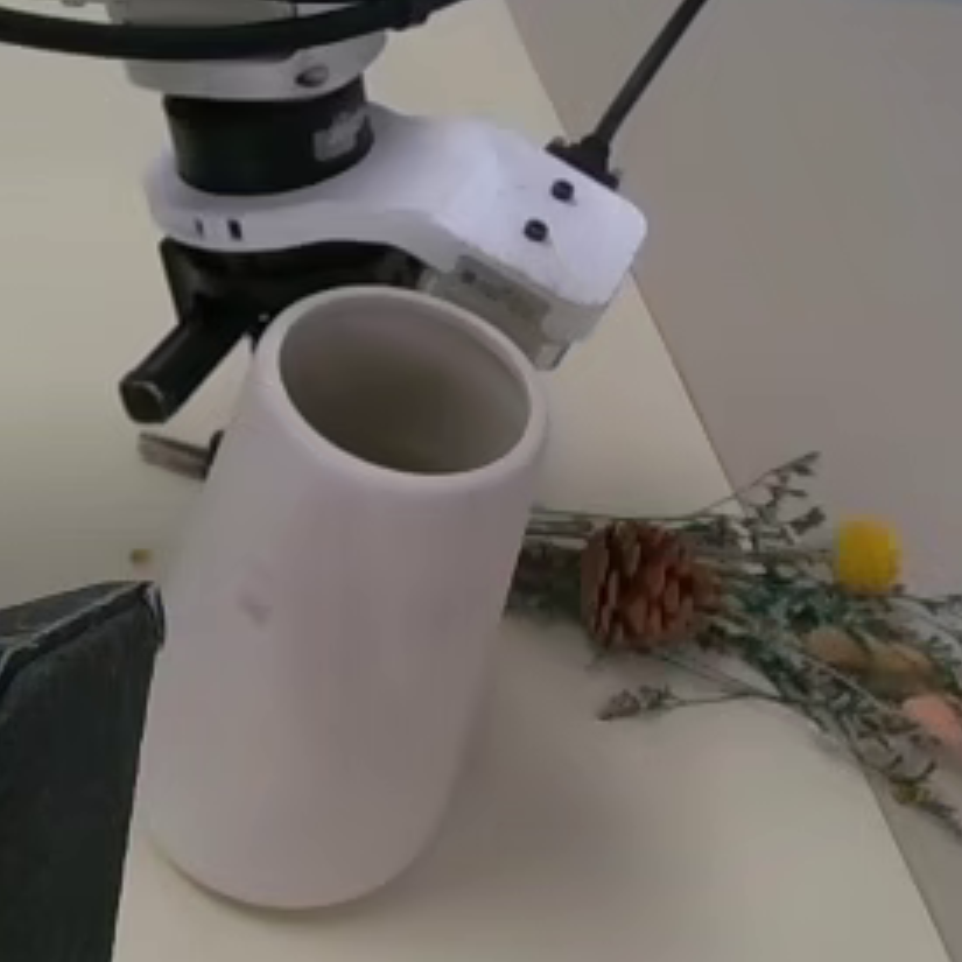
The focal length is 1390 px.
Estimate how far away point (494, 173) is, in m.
0.315
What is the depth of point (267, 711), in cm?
29.3
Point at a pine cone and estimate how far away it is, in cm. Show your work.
Pixel: (648, 589)
Opposite edges: (650, 526), (650, 645)
Span in the image = 645 − 526 = 119 px
Physical span ≈ 3.6 cm
Depth = focal length × physical span / span in the image = 1390 × 3.6 / 119 = 42.1 cm
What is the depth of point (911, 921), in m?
0.401
